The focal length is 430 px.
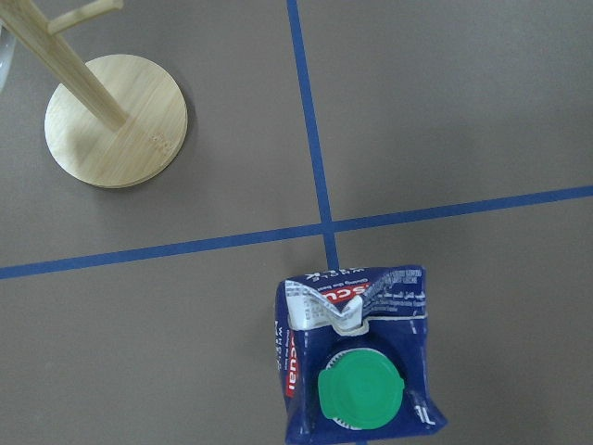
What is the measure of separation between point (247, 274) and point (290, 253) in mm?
42

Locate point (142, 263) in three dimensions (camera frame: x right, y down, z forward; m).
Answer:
(-0.135, 0.034, 0.377)

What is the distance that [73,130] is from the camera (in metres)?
0.384

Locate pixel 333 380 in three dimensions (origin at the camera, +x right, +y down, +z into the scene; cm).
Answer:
(1.5, 6.3, 17.6)

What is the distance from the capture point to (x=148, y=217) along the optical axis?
15.12 inches

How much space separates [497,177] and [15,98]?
0.453 meters

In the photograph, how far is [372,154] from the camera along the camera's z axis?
0.396 metres

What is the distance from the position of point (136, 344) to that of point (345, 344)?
245 mm

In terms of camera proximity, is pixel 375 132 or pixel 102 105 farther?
pixel 375 132

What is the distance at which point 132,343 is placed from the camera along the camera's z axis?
36.6cm

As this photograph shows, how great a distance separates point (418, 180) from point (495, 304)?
0.417ft

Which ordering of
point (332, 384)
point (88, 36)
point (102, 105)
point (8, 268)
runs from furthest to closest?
1. point (88, 36)
2. point (8, 268)
3. point (102, 105)
4. point (332, 384)

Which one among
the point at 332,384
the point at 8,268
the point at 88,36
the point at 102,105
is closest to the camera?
the point at 332,384

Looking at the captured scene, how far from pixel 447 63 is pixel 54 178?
0.381 m

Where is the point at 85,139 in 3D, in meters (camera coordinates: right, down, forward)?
(-0.188, -0.076, 0.382)

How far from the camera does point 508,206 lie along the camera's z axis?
0.389 meters

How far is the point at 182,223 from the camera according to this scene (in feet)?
1.258

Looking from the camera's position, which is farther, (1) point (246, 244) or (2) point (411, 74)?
(2) point (411, 74)

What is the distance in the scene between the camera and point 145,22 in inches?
16.45

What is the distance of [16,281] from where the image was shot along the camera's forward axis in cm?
37.3

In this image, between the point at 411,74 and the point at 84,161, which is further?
the point at 411,74

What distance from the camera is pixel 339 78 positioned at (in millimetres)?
409

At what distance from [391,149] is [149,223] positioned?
22.9cm
